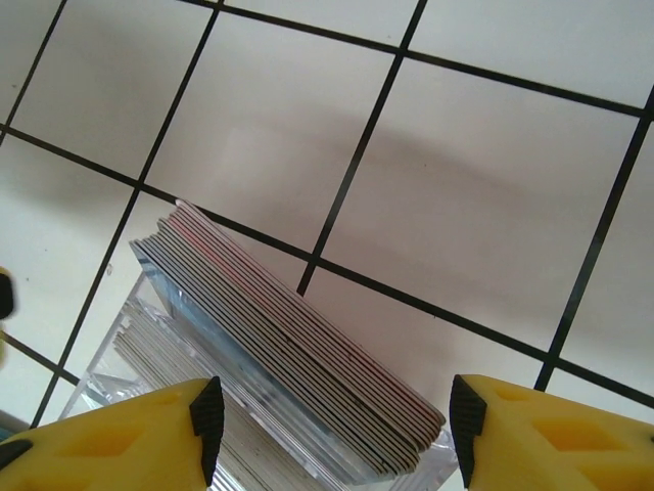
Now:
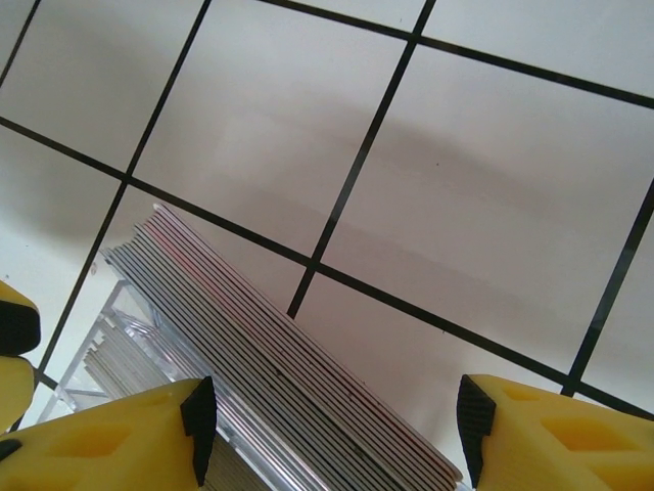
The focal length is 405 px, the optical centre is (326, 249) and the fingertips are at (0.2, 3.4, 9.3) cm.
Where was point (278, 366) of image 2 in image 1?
[289, 335]
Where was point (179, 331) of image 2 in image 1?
[202, 309]
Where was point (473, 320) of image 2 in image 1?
[460, 307]
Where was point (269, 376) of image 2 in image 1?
[281, 344]
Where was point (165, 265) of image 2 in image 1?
[187, 251]
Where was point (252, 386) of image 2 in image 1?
[267, 352]
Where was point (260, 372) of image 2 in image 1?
[273, 341]
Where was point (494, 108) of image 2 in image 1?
[479, 116]
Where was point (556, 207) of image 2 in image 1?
[534, 204]
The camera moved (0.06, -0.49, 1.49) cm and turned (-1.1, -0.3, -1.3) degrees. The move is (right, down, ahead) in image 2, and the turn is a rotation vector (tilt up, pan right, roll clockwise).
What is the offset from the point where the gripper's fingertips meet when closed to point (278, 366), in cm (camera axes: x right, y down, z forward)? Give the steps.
In image 1: (289, 335)
Lens distortion: small
Without the rotation = (289, 335) rotated by (1.1, 0.3, 1.3) degrees = (289, 326)
Disparity in y = 326 - 366 = -40 px
Pixels from centre = 326 - 249 = 77 px
Depth = (focal length * move down - pixels from centre * move ahead) / disparity = (405 * (-0.49) - 77 * 1.49) / (-40) = (-198.45 - 114.73) / (-40) = -313.18 / (-40) = 7.8 cm
Right of the camera = (x - centre x) * depth / focal length = (278 - 326) * 7.8 / 405 = -0.9 cm
Down from the camera = (y - centre y) * depth / focal length = (366 - 249) * 7.8 / 405 = 2.3 cm
From the fingertips = (right, down, depth) - fingertips = (-0.9, 2.3, 7.8) - (0.2, 3.4, 9.3) = (-1.1, -1.1, -1.5) cm
Between the fingers? maybe
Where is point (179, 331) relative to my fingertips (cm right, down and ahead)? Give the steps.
In image 1: (202, 309)
Lens distortion: small
Without the rotation = (202, 309) rotated by (1.1, 0.3, 1.3) degrees = (203, 298)
Disparity in y = 298 - 331 = -33 px
Pixels from centre = 298 - 249 = 49 px
Depth = (focal length * move down - pixels from centre * move ahead) / disparity = (405 * (-0.49) - 49 * 1.49) / (-33) = (-198.45 - 73.01) / (-33) = -271.46 / (-33) = 8.2 cm
Right of the camera = (x - centre x) * depth / focal length = (179 - 326) * 8.2 / 405 = -3.0 cm
Down from the camera = (y - centre y) * depth / focal length = (331 - 249) * 8.2 / 405 = 1.7 cm
From the fingertips = (right, down, depth) - fingertips = (-3.0, 1.7, 8.2) - (0.2, 3.4, 9.3) = (-3.2, -1.7, -1.1) cm
Between the fingers? no
